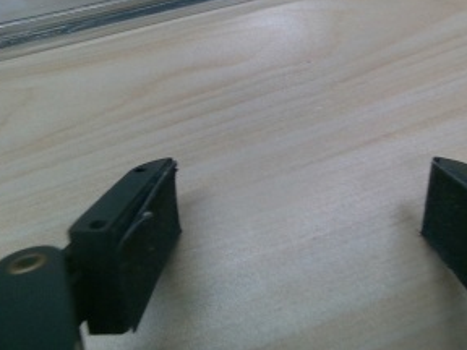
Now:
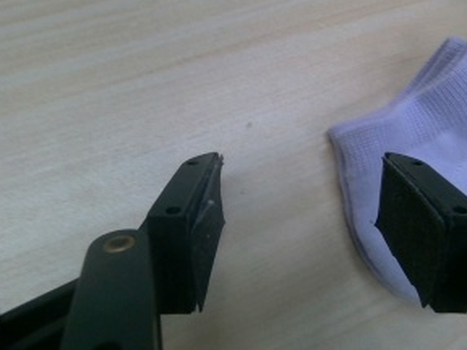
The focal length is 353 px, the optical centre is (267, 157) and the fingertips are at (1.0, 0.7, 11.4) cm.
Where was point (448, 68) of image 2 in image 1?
out of view
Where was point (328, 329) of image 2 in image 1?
out of view
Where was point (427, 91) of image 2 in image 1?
out of view
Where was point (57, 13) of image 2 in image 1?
[246, 102]
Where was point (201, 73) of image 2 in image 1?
[393, 153]
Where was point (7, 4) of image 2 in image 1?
[204, 97]
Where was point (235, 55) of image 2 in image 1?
[427, 132]
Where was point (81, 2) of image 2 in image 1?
[267, 90]
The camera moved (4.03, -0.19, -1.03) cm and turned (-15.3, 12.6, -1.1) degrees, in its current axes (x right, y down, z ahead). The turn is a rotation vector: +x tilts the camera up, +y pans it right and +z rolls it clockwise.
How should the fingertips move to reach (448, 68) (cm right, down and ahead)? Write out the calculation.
Match in image 1: out of view, so can't triangulate
Estimated depth ≈ 14.2 cm
Right of the camera = (x − centre x) × depth / focal length = (448 − 267) × 14.2 / 353 = 7.3 cm
Down from the camera = (y − centre y) × depth / focal length = (68 − 157) × 14.2 / 353 = -3.6 cm
Offset = (right, down, depth) − fingertips = (7.3, -3.6, 14.2) − (1.0, 0.7, 11.4) = (6.3, -4.3, 2.8) cm
Between the fingers? no
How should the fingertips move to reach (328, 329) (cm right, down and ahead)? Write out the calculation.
Match in image 1: out of view, so can't triangulate
Estimated depth ≈ 12.0 cm
Right of the camera = (x − centre x) × depth / focal length = (328 − 267) × 12.0 / 353 = 2.1 cm
Down from the camera = (y − centre y) × depth / focal length = (329 − 157) × 12.0 / 353 = 5.8 cm
Offset = (right, down, depth) − fingertips = (2.1, 5.8, 12.0) − (1.0, 0.7, 11.4) = (1.1, 5.1, 0.6) cm
Between the fingers? no
